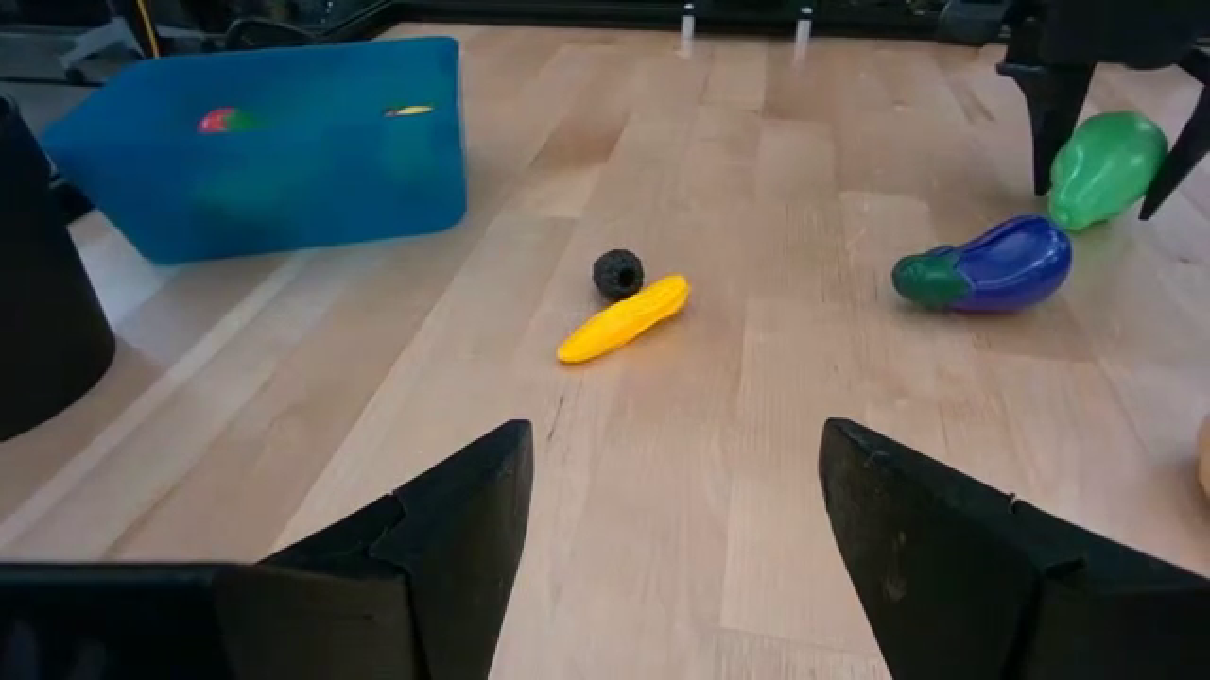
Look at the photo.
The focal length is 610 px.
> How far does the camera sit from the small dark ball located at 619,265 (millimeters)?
About 266 mm.
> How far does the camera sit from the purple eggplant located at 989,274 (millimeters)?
About 247 mm.
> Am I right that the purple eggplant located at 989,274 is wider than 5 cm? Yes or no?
No.
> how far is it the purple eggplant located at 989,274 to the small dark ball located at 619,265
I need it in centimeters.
About 15.2 cm.
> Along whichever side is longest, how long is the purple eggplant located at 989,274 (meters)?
About 0.065 m.
